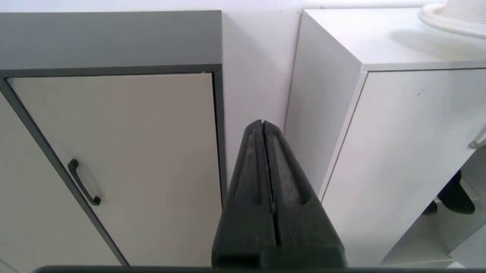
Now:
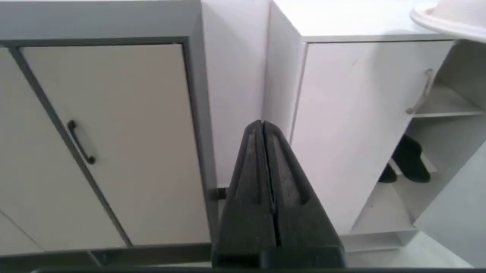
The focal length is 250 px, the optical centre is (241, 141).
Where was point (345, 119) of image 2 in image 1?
[397, 154]
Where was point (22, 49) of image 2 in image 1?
[11, 81]
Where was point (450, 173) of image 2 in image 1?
out of view
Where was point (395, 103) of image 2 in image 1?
[458, 136]
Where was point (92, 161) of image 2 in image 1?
[97, 202]
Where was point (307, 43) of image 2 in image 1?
[367, 72]
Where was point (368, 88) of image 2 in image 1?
[431, 121]
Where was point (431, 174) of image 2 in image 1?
[474, 203]
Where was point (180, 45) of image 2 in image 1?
[210, 75]
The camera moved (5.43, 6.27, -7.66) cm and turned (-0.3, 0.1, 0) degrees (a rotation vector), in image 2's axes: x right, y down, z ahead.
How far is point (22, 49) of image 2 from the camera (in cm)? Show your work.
Match in image 1: (11, 81)
Lens distortion: small
Corrected for the turn = (11, 81) rotated by (0.3, -0.1, 0) degrees = (10, 80)
Disparity in y = 80 − 49 = 31 px
Pixels from centre = 80 − 141 = -61 px
Depth = (focal length × move down − pixels from centre × move ahead) / disparity = (250 × 6.27 − (-61) × (-7.66)) / 31 = (1567.5 − 467.26) / 31 = 1100.24 / 31 = 35.5 cm
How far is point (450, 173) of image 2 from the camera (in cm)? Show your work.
Match in image 1: out of view, so can't triangulate
Depth ≈ 68.4 cm
